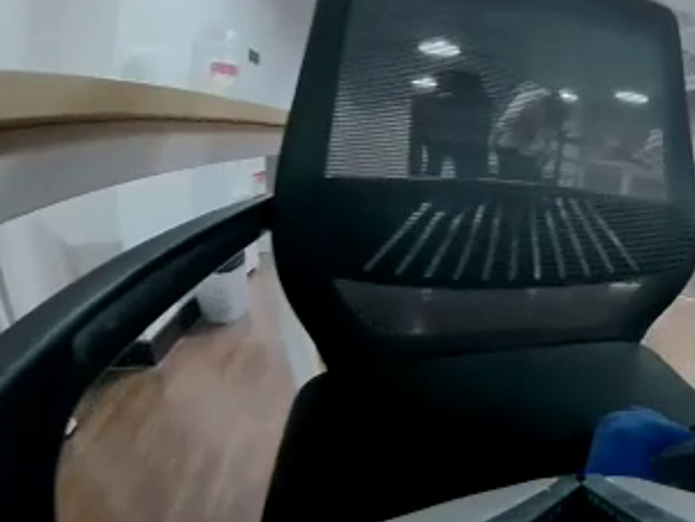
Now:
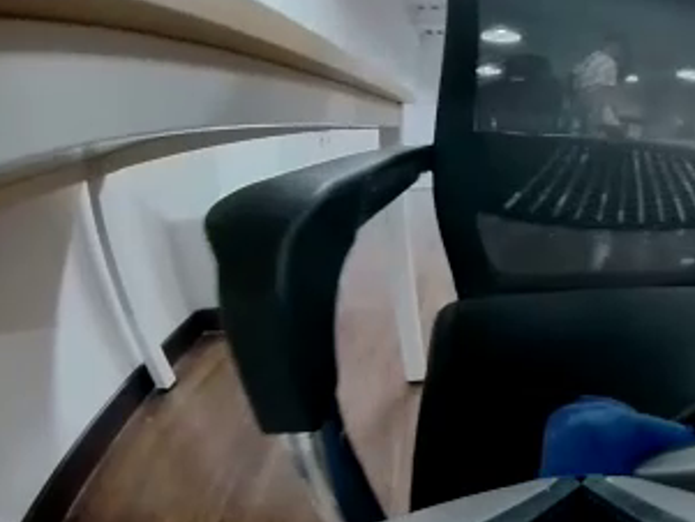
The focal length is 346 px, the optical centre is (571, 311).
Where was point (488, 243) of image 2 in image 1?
[355, 307]
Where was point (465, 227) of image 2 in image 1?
[320, 293]
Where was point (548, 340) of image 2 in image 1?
[419, 429]
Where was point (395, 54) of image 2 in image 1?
hidden
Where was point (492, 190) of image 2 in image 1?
[349, 249]
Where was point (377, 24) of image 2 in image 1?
hidden
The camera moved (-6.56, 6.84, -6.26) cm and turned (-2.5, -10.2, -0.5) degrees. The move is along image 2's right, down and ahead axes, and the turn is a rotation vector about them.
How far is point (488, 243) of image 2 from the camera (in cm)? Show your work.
Match in image 1: (355, 307)
Lens distortion: too large to triangulate
Estimated depth ≈ 43.3 cm
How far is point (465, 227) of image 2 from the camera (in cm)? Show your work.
Match in image 1: (320, 293)
Lens distortion: too large to triangulate
Estimated depth ≈ 40.6 cm
